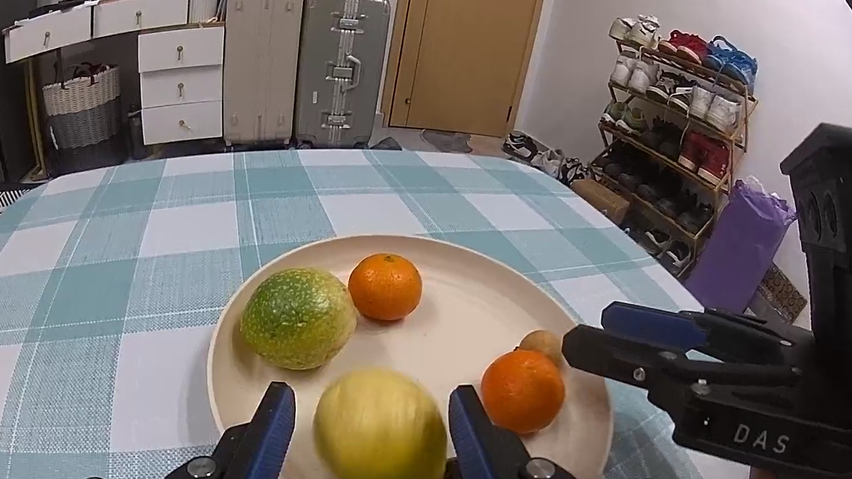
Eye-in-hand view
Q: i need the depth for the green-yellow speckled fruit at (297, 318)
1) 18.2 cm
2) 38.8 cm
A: 1
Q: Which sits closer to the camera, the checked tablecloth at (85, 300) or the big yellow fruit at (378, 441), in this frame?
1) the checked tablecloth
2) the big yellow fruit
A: 2
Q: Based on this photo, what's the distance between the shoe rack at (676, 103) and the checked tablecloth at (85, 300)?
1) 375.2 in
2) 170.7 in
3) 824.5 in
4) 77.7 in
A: 4
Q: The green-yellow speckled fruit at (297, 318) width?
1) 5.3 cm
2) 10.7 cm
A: 1
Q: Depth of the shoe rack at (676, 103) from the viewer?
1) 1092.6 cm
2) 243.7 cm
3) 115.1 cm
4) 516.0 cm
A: 3
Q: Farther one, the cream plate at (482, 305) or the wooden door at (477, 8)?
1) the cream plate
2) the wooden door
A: 2
